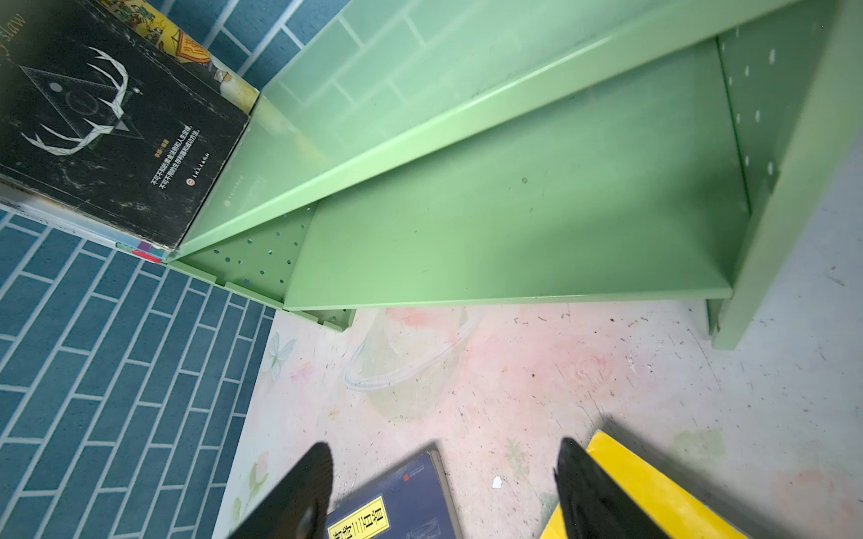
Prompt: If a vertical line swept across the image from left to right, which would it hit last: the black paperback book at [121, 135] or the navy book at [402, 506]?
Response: the navy book

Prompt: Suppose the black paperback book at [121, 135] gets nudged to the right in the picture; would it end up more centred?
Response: yes

